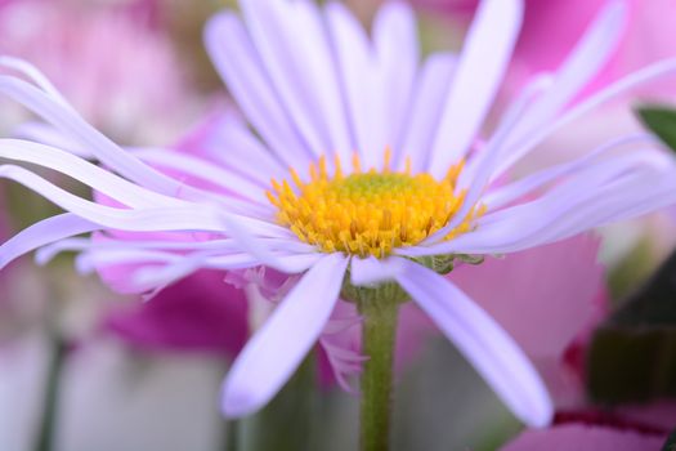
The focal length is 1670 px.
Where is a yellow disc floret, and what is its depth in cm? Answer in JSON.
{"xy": [368, 209], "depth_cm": 11.7}
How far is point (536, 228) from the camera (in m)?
0.097
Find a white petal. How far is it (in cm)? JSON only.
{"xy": [480, 343], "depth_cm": 8.9}
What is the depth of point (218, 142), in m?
0.129
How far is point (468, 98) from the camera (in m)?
0.129
